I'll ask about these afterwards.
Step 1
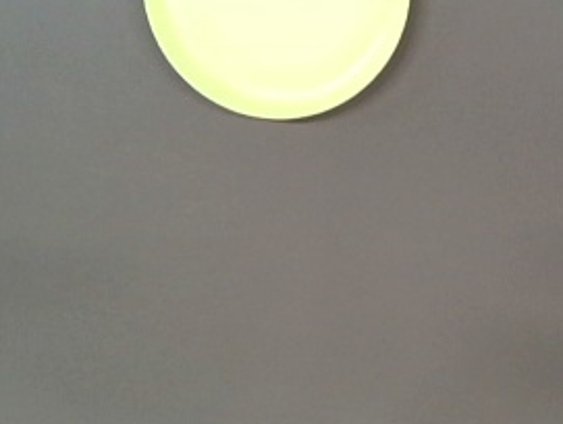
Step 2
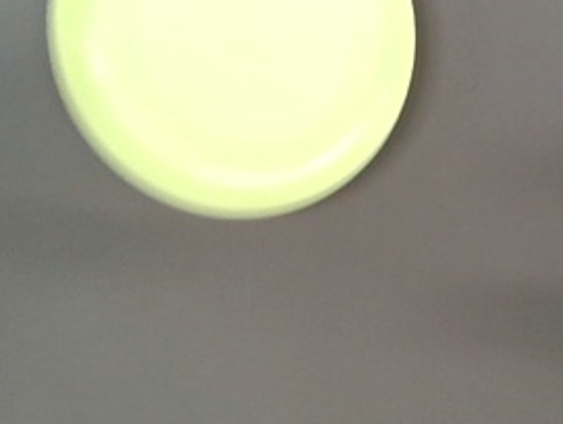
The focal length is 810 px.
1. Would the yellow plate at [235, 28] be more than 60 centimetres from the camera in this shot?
no
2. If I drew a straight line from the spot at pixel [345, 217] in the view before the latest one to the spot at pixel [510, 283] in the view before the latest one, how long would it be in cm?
13.2 centimetres
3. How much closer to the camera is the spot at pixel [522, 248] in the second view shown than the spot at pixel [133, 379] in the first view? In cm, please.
23.0 centimetres
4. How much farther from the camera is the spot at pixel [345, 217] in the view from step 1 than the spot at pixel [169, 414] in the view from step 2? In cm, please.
10.1 centimetres
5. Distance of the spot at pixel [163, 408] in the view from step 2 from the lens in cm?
49.7 centimetres
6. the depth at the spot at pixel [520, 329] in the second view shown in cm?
44.2 centimetres
